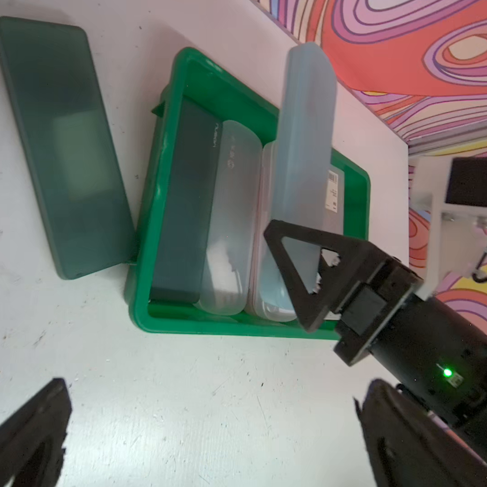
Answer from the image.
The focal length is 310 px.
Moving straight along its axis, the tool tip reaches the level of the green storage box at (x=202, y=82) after 282 mm.
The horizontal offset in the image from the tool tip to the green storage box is 13 mm to the left.
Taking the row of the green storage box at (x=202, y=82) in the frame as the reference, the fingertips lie below it.
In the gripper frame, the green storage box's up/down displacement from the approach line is 68 mm up.
